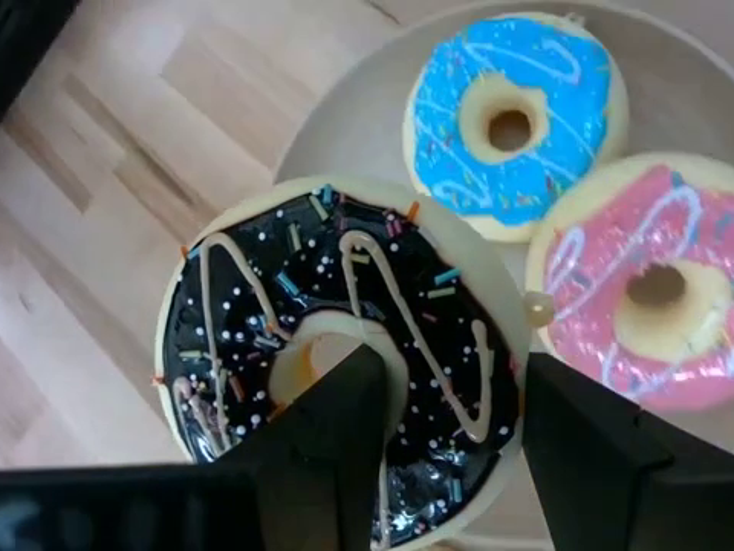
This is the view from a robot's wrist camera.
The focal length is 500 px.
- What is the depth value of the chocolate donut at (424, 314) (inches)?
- The depth is 3.7 in.
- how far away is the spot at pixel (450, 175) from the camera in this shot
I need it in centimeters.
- That's 17.9 cm.
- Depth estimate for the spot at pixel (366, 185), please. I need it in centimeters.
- I'd estimate 9.9 cm.
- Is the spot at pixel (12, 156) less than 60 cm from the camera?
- yes
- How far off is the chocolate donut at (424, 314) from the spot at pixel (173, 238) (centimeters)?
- I get 20.9 cm.
